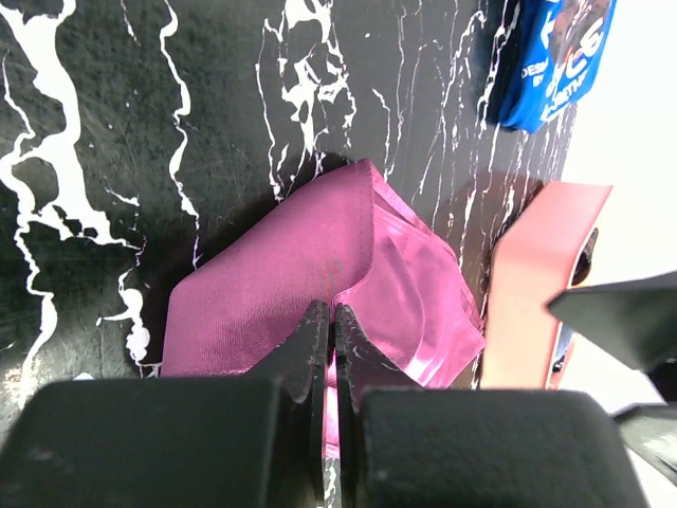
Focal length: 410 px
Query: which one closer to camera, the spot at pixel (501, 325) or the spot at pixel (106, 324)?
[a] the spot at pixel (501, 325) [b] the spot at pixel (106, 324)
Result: b
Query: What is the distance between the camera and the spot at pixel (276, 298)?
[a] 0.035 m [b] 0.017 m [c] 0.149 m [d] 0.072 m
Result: c
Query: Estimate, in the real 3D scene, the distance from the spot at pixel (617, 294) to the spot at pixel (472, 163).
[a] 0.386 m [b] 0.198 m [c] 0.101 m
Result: b
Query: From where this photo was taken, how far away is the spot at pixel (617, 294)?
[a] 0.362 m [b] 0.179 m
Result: b
